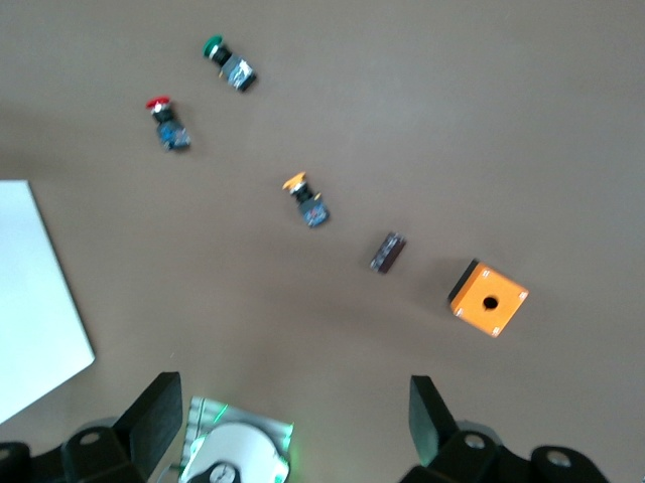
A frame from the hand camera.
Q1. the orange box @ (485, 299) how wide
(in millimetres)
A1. approx. 87 millimetres

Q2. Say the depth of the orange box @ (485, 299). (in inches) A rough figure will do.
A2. approx. 22 inches

